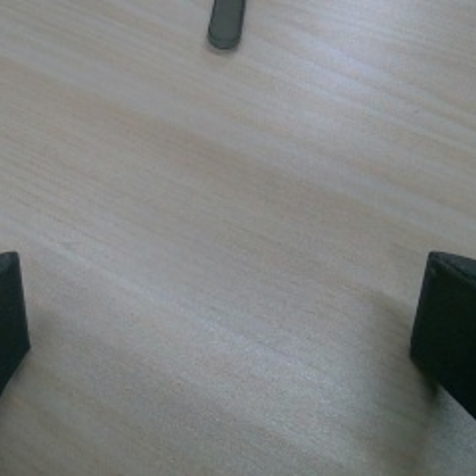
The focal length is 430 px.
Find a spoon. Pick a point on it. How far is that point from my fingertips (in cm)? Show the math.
Where the fingertips would meet: at (211, 263), depth ≈ 11.2 cm
Spoon: at (227, 22), depth ≈ 14.6 cm
Forward = object depth - fingertip depth = 14.6 - 11.2 = 3.4 cm
Right of the fingertips ≈ 0.8 cm
Down from the fingertips ≈ -8.0 cm
Distance = sqrt(forward^2 + right^2 + down^2) = sqrt(3.4^2 + 0.8^2 + (-8.0)^2) = 8.7 cm
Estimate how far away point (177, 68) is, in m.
0.142
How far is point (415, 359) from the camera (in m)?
0.097
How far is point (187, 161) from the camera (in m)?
0.125
